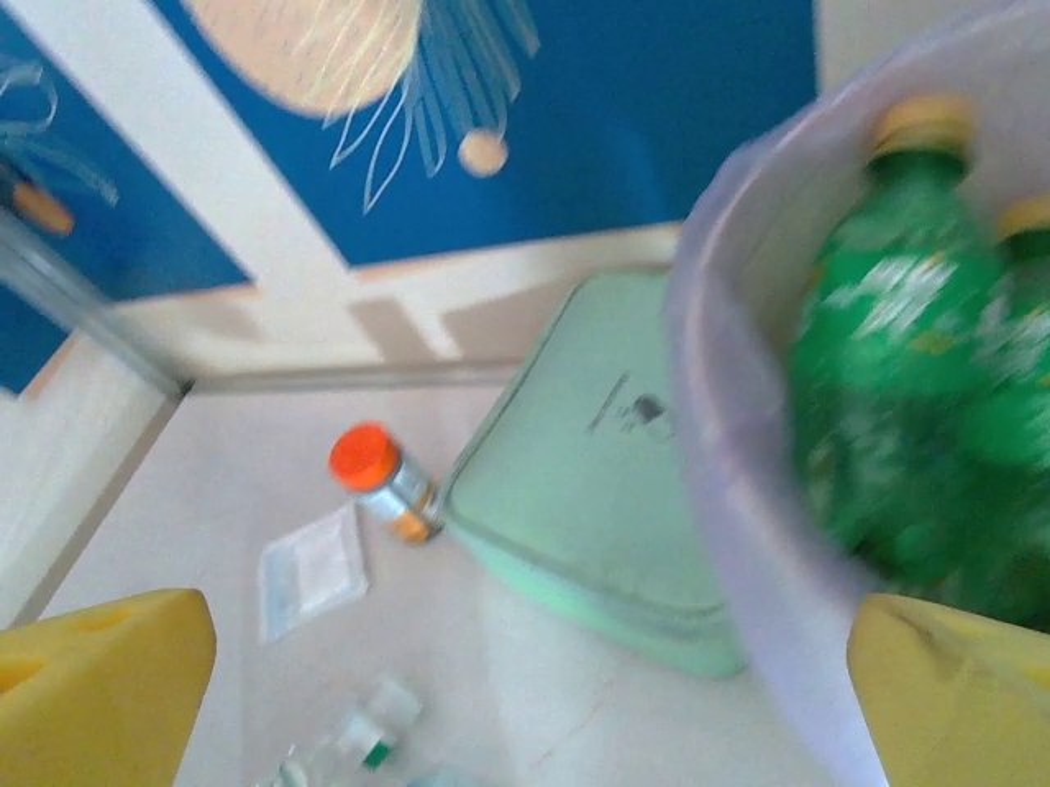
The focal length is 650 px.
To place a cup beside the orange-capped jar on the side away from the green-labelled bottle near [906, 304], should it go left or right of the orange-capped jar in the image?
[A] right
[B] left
[B] left
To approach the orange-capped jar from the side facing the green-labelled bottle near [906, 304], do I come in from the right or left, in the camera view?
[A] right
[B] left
[A] right
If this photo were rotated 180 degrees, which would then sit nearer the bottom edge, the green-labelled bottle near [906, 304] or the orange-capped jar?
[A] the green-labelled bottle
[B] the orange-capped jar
[A] the green-labelled bottle
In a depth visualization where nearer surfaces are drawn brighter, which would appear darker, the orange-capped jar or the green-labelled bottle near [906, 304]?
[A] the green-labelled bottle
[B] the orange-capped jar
[B] the orange-capped jar
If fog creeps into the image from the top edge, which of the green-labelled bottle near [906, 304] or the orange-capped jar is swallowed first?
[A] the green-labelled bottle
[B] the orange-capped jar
[A] the green-labelled bottle
